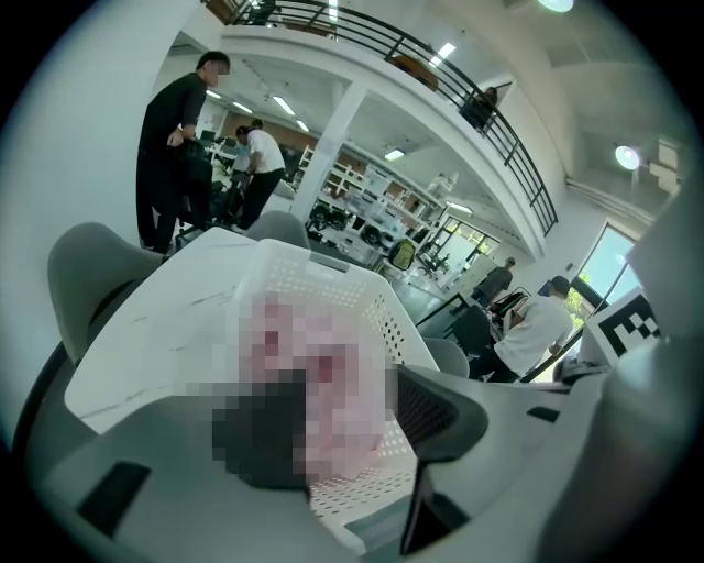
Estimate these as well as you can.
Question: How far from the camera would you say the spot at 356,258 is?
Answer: 321 cm

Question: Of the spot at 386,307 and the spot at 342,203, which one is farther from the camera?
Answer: the spot at 342,203

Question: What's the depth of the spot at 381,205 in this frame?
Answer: 238 cm

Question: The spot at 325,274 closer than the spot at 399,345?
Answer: nope

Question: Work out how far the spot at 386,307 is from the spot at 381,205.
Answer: 243 cm

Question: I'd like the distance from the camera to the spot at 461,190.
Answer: 343 cm

